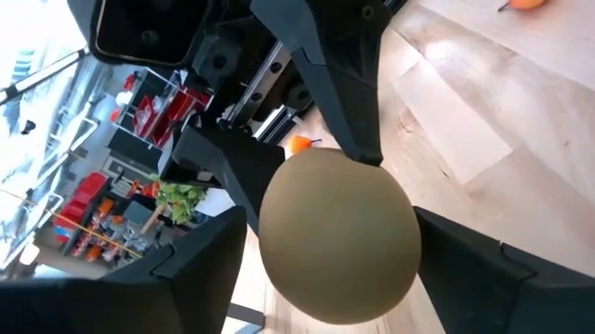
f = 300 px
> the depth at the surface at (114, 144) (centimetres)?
About 499.4 centimetres from the camera.
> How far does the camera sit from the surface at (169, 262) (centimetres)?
About 6.5 centimetres from the camera.
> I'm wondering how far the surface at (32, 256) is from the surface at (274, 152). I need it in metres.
approx 5.550 metres
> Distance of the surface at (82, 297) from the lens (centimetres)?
Approximately 3.7 centimetres.
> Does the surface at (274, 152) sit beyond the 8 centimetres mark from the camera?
yep
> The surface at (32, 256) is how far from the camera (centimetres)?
Around 413.5 centimetres.
